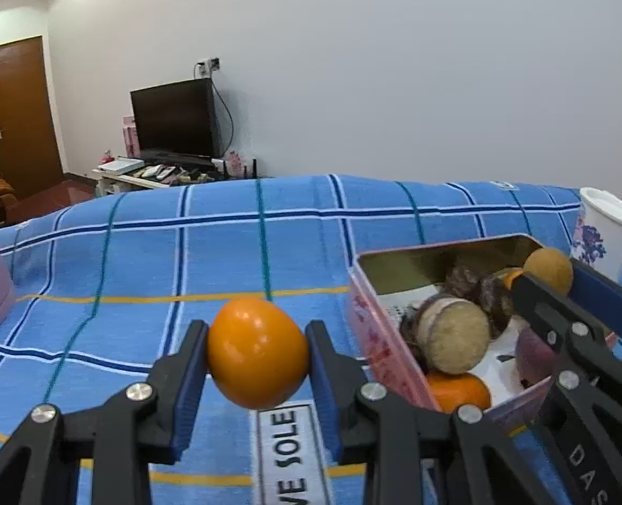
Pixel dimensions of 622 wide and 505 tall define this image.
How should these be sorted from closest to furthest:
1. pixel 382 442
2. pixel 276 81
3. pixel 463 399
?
pixel 382 442
pixel 463 399
pixel 276 81

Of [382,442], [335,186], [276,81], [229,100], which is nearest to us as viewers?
[382,442]

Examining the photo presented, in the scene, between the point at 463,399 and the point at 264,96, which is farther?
the point at 264,96

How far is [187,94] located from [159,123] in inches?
13.82

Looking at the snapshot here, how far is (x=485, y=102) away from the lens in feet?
3.243

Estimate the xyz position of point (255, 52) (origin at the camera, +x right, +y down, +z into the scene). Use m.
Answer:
(-0.239, -0.986, 1.376)

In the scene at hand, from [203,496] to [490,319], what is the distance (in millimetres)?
216

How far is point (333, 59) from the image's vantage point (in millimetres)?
1218

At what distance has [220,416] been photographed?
166mm

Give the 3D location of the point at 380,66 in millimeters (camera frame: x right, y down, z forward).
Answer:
(303, -733, 1136)

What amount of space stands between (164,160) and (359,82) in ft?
4.194

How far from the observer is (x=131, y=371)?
18.8cm

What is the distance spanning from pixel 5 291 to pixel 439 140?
132.4cm

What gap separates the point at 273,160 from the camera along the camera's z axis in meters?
1.613

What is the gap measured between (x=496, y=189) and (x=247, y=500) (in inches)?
15.61

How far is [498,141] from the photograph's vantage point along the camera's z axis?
1.024 m

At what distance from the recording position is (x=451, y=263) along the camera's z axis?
0.276 metres

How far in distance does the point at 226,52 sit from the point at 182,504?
1.822 m

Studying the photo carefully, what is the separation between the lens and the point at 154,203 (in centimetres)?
30.6

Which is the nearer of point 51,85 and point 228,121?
point 228,121

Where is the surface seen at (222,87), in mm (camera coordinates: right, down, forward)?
(-449, -897, 1563)

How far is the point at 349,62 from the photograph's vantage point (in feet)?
3.906

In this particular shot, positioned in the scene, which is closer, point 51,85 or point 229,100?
point 229,100
